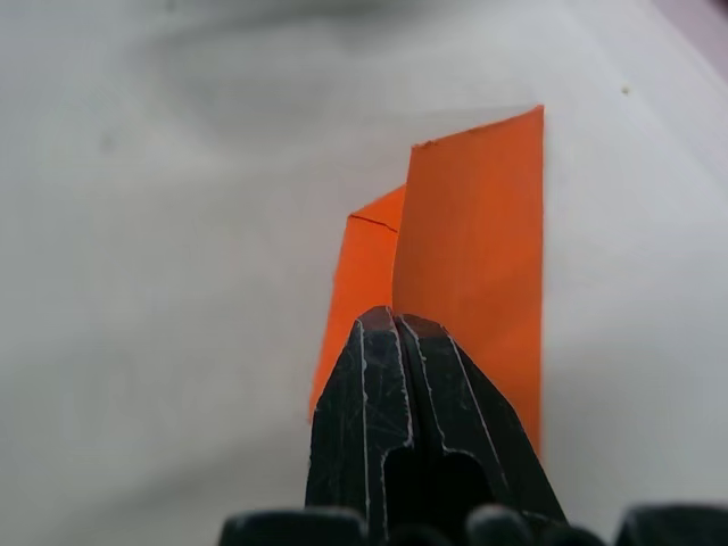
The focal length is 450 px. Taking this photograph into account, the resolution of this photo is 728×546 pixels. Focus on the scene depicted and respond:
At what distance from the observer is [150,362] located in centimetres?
11.9

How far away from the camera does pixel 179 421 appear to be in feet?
0.375

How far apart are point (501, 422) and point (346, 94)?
130 millimetres

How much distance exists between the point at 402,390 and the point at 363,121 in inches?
4.44

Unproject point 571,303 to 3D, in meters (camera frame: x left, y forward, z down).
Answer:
(-0.063, 0.134, 0.010)

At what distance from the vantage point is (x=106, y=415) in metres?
0.113

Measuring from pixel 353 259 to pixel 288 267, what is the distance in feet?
0.063

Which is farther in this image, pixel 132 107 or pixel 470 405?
pixel 132 107

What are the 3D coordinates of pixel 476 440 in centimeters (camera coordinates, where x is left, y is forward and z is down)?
(-1.5, 6.0, 2.3)

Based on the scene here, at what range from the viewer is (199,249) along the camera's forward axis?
0.132 m

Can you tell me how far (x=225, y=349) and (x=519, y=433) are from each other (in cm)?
8.4

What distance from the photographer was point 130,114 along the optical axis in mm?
146

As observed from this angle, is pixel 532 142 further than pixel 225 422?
Yes

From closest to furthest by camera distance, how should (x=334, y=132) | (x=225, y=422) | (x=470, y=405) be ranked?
(x=470, y=405) → (x=225, y=422) → (x=334, y=132)

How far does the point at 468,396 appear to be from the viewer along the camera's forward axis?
2.61 inches

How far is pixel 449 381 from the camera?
0.068m

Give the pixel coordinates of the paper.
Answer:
(478, 250)

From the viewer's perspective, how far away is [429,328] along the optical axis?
0.080m
